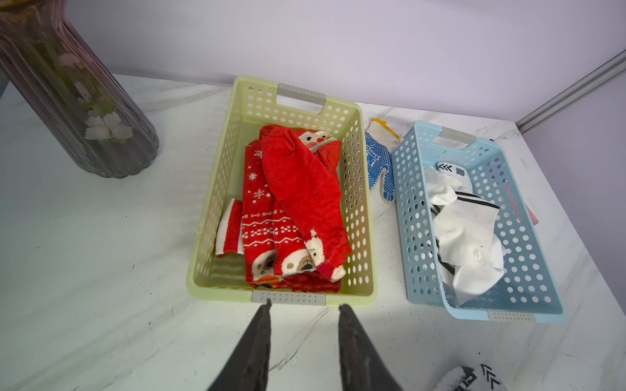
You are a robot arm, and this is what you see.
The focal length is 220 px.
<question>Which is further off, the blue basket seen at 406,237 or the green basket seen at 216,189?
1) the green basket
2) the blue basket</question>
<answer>2) the blue basket</answer>
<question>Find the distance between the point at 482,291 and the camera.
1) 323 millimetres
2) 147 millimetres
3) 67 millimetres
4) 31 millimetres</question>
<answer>1) 323 millimetres</answer>
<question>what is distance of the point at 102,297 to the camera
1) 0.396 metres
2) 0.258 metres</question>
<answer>2) 0.258 metres</answer>
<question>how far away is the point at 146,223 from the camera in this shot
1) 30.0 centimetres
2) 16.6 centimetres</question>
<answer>1) 30.0 centimetres</answer>
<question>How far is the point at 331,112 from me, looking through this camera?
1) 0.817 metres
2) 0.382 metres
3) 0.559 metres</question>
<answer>2) 0.382 metres</answer>
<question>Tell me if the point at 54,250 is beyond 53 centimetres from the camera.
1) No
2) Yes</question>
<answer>1) No</answer>
